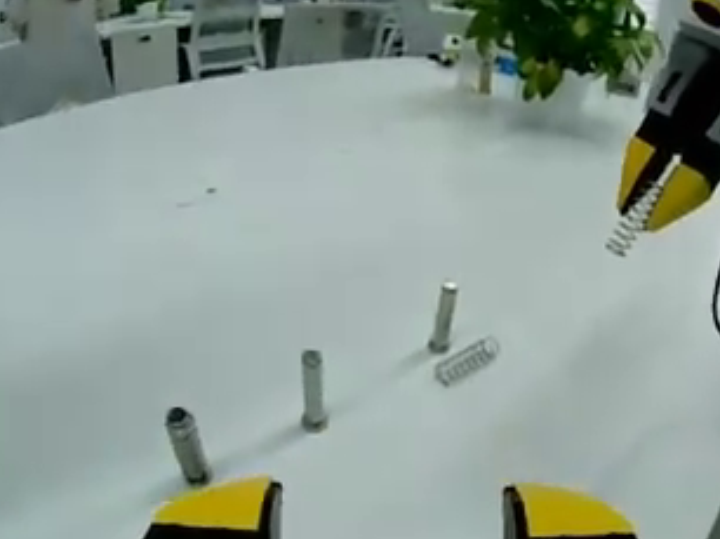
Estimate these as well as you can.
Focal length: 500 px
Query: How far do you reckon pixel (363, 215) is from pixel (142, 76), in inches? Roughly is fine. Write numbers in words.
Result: One hundred four inches.
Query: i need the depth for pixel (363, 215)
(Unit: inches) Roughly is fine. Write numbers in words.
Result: Twenty-one inches.
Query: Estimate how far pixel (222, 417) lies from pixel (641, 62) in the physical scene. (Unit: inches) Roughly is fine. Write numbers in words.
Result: Thirty-six inches.
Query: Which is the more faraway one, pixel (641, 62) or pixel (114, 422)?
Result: Pixel (641, 62).
